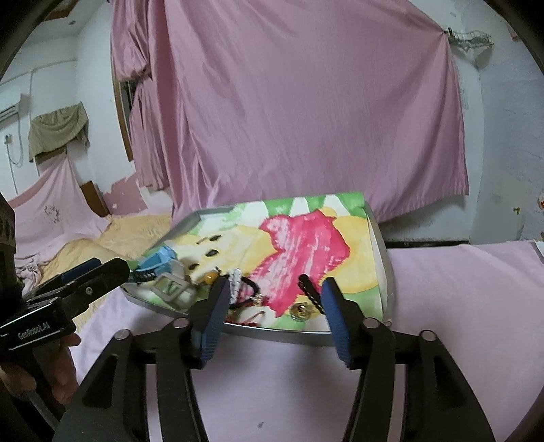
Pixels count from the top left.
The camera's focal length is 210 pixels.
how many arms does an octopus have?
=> eight arms
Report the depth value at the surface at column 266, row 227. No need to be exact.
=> 0.36 m
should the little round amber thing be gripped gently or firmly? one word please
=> gently
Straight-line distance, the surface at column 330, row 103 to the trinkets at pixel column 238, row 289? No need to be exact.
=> 0.86 m
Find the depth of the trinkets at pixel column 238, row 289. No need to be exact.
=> 0.24 m
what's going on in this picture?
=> a black gripper is reaching toward an open box with a few small bits and pieces in it, with draped cloth and a window behind.
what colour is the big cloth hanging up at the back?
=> it's a dusty pink.
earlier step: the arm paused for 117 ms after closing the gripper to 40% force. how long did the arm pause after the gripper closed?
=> 117 ms
